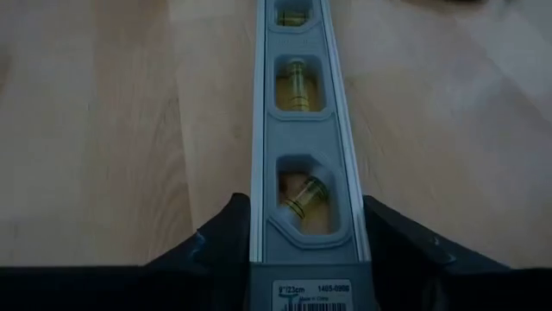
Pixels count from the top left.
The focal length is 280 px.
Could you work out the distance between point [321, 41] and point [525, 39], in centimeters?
9.5 centimeters
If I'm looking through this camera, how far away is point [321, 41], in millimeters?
120 millimeters
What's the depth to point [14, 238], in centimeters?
8.7 centimeters
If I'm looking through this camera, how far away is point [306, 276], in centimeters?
7.8 centimeters
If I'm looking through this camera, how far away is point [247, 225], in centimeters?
8.4 centimeters
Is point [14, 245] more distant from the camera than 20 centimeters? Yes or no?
No
